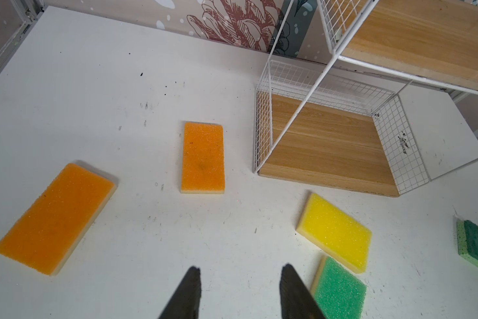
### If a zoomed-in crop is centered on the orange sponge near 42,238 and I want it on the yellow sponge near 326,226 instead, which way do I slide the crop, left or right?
Right.

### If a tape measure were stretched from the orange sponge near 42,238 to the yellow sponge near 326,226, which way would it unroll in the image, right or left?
Right.

